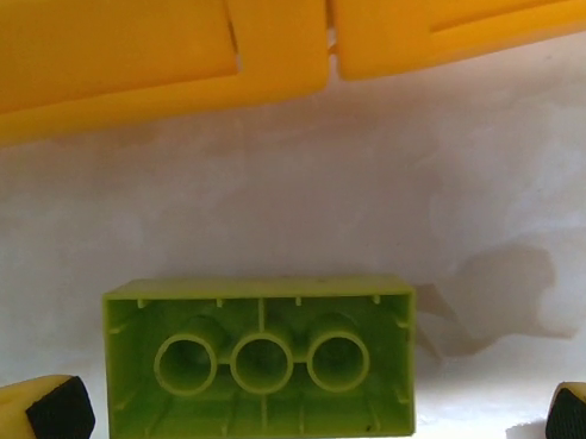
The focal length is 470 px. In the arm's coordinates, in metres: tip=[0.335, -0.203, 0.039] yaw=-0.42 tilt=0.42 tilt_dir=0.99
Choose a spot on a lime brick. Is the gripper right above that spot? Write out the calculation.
Lime brick: pixel (260, 357)
Where the gripper would land: (315, 391)
Offset right in the picture ~ -0.012 m
Offset up in the picture ~ 0.007 m
Picture right, in the arm's axes = (cos(yaw), sin(yaw)) = (cos(-0.42), sin(-0.42)) = (0.913, -0.408)
Picture up, in the arm's axes = (-sin(yaw), cos(yaw)) = (0.408, 0.913)
Move = offset right * picture right + offset up * picture up = -0.012 * (0.913, -0.408) + 0.007 * (0.408, 0.913) = (-0.008, 0.011) m
Goal = tip + move = (0.335, -0.203) + (-0.008, 0.011) = (0.327, -0.192) m
Distance to move = sqrt((-0.008)**2 + 0.011**2) = 0.014 m
Lined up (within 0.02 m)? 0.014 < 0.02, so yes
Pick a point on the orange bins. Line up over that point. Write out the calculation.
Orange bins: pixel (120, 39)
Where the gripper would land: (315, 391)
Offset right in the picture ~ -0.033 m
Offset up in the picture ~ 0.065 m
Picture right, in the arm's axes = (cos(yaw), sin(yaw)) = (cos(-0.42), sin(-0.42)) = (0.913, -0.408)
Picture up, in the arm's axes = (-sin(yaw), cos(yaw)) = (0.408, 0.913)
Move = offset right * picture right + offset up * picture up = -0.033 * (0.913, -0.408) + 0.065 * (0.408, 0.913) = (-0.004, 0.073) m
Goal = tip + move = (0.335, -0.203) + (-0.004, 0.073) = (0.331, -0.130) m
Distance to move = sqrt((-0.004)**2 + 0.073**2) = 0.073 m
Lined up already (within 0.02 m)? 0.073 >= 0.02, so no
